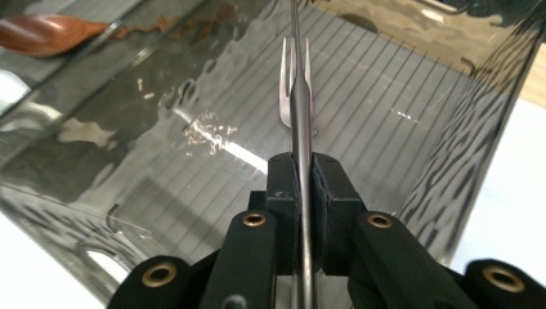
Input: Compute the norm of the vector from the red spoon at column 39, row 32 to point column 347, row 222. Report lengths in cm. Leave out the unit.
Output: 27.1
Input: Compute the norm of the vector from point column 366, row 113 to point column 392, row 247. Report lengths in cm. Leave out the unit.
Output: 16.0
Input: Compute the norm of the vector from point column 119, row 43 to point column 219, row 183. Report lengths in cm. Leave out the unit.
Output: 9.7
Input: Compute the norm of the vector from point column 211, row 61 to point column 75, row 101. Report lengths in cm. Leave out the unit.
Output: 8.0
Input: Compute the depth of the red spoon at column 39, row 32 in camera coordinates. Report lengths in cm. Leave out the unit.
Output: 21.6
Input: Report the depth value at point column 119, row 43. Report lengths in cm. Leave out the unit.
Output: 14.3
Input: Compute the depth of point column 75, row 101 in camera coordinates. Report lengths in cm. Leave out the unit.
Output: 14.0
